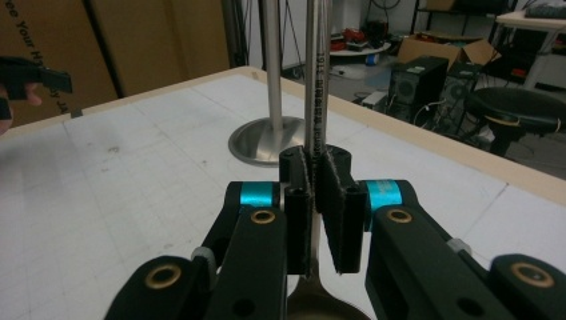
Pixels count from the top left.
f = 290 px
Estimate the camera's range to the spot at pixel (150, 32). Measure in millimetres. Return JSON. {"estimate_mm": 1694}
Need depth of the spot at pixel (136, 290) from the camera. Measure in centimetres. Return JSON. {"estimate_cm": 5.2}
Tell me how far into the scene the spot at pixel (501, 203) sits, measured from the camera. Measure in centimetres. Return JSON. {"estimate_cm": 29.4}
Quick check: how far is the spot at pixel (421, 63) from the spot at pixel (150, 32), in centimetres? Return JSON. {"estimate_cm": 160.1}
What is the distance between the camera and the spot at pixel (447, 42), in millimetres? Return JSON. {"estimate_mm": 2470}
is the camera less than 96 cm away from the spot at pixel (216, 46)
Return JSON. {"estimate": false}
